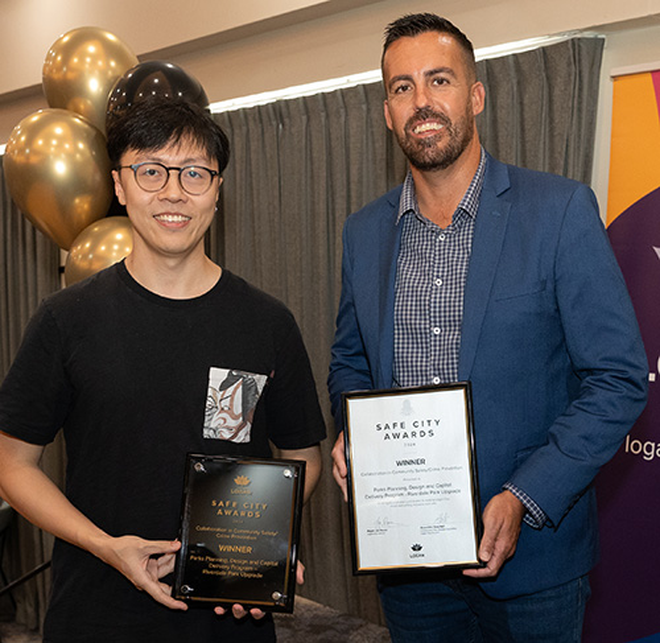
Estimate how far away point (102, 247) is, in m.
2.803
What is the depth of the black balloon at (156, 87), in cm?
270.9
